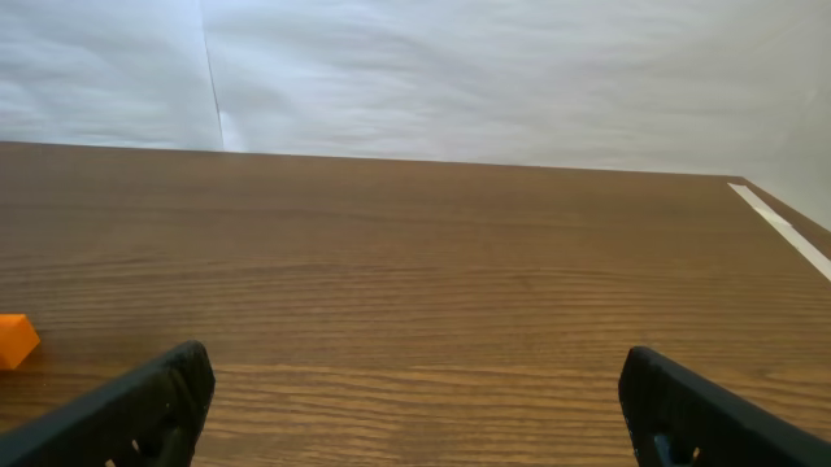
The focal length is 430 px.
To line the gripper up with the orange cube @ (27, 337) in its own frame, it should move 0.274 m to the left and 0.128 m down.
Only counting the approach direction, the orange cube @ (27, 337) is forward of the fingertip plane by 0.149 m.
